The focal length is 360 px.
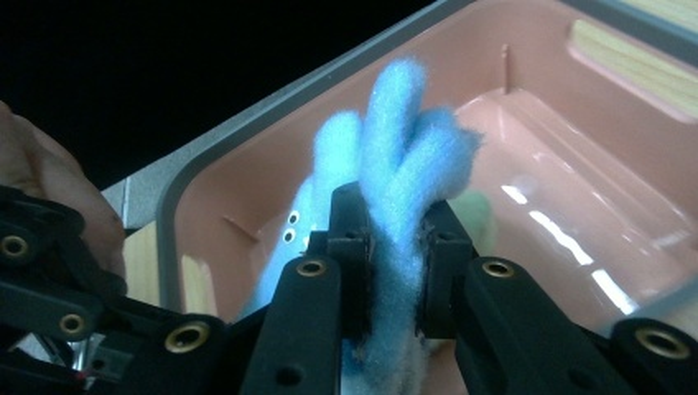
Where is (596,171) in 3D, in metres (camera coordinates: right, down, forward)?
(0.152, -0.015, 0.217)

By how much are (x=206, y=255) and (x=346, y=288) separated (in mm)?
181

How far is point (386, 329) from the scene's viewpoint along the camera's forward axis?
80 mm

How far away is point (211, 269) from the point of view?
22.9cm

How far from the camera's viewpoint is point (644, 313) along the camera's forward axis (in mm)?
176

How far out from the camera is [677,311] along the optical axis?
6.77 inches

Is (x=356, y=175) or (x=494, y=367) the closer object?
(x=494, y=367)

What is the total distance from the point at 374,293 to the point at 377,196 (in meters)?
0.024

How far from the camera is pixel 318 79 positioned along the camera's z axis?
228mm

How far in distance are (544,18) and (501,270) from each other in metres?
0.203

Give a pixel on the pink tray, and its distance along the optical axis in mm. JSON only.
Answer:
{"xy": [577, 124], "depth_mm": 234}

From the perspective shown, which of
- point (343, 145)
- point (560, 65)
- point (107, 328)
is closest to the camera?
point (107, 328)

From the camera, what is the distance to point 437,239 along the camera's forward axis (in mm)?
76

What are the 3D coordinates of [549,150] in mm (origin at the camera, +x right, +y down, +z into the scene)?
(133, -31, 236)

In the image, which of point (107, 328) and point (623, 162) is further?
point (623, 162)

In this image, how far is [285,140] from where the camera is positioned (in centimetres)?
24.7

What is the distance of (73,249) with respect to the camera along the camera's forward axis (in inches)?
3.17

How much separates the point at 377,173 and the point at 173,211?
0.597 feet
